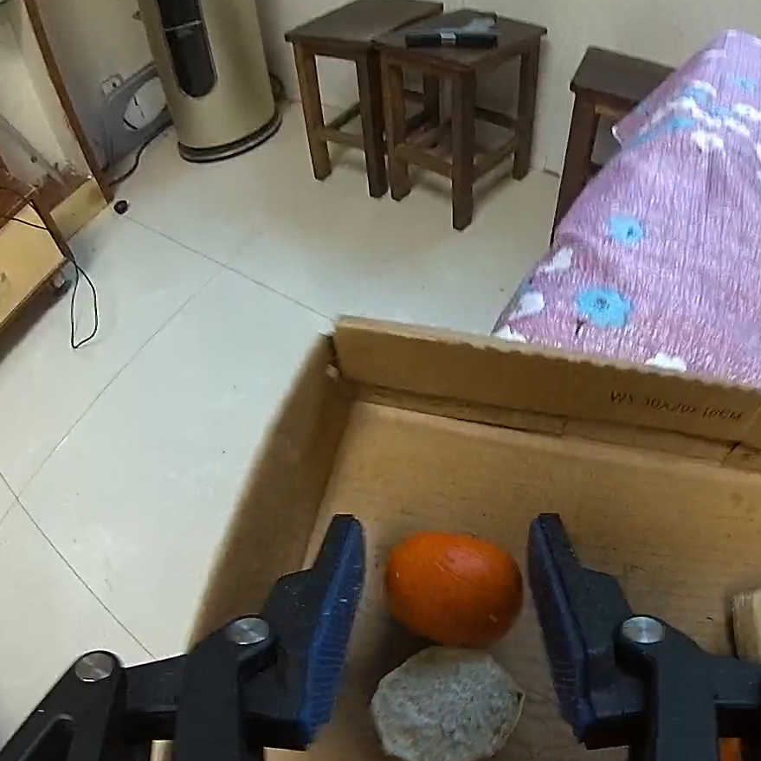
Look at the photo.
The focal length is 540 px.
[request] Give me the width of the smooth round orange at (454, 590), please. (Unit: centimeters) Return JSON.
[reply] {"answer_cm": 2.9}
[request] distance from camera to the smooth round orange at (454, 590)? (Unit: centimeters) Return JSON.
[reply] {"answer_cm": 10.2}
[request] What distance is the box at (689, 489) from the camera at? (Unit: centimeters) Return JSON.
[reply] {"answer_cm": 15.5}
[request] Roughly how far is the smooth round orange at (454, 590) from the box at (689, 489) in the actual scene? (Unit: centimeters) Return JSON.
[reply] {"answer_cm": 9.3}
